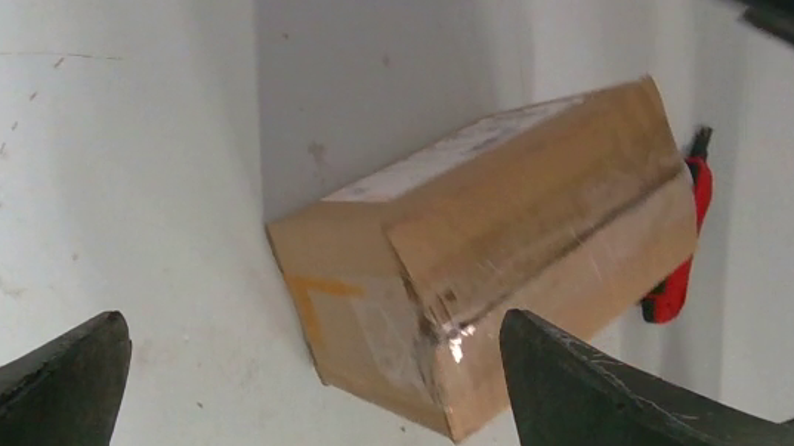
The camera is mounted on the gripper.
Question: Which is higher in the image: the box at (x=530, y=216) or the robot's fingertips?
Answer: The box at (x=530, y=216)

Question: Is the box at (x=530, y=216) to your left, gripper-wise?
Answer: No

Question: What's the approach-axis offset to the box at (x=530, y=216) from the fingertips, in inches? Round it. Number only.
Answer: 4

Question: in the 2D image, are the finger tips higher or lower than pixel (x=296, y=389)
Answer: Higher

